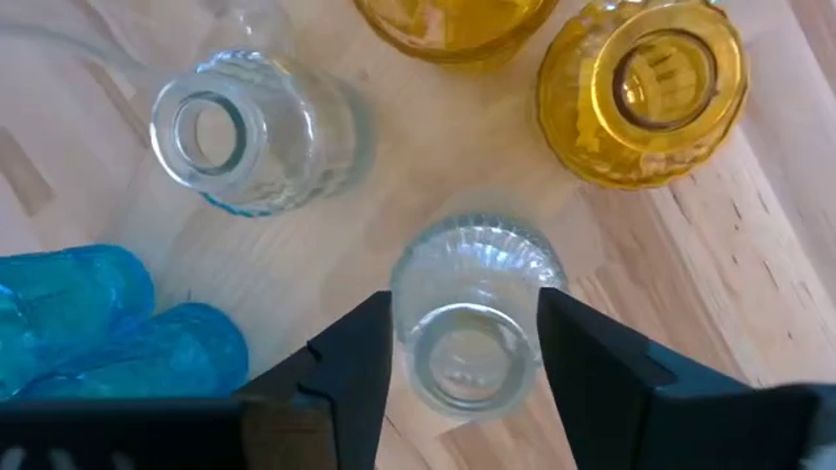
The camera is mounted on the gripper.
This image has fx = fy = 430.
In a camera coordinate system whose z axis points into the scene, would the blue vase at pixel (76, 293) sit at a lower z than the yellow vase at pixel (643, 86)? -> no
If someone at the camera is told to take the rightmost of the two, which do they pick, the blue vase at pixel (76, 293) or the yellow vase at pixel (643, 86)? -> the yellow vase
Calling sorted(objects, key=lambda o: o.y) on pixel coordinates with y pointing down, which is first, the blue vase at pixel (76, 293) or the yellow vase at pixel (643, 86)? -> the yellow vase
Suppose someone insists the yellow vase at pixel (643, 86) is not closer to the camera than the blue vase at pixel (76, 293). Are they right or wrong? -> wrong
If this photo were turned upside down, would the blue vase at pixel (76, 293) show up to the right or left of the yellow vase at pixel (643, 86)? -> right
